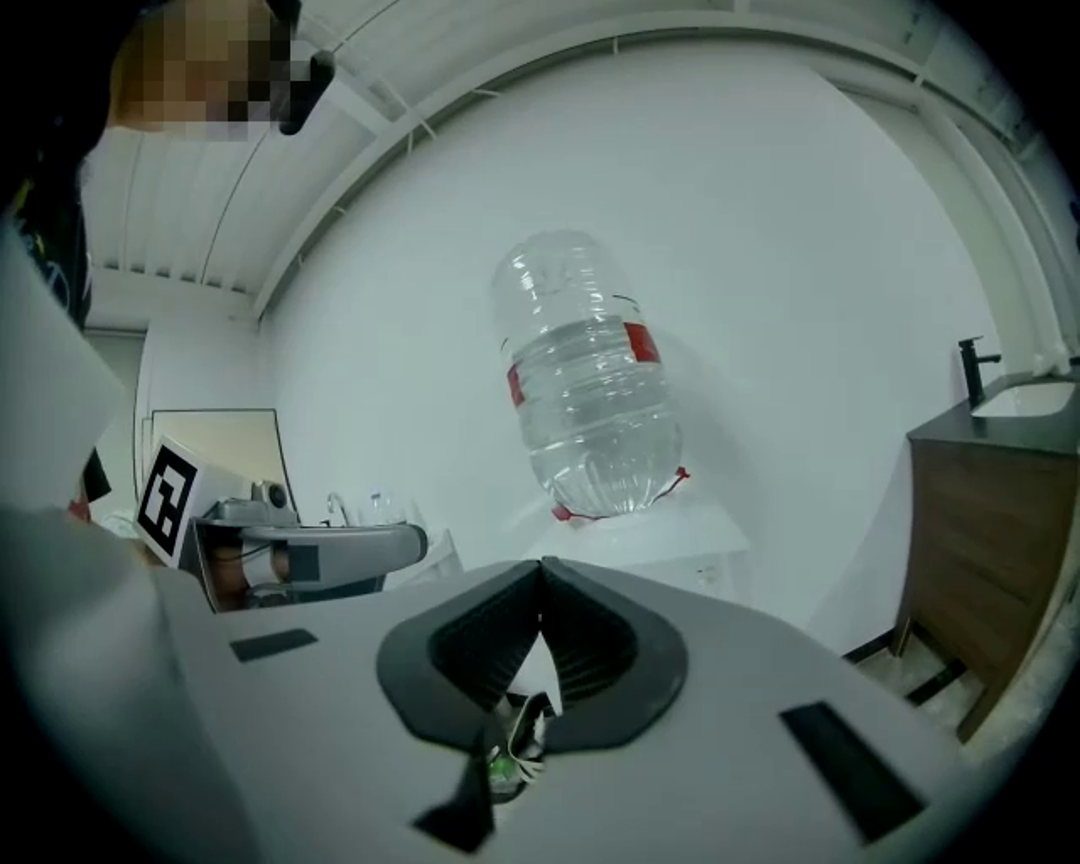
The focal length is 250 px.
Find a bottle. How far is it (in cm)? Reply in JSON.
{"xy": [601, 436], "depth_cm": 30.1}
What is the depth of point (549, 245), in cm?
31.7
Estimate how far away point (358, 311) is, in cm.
92.0
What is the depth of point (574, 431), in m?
0.312
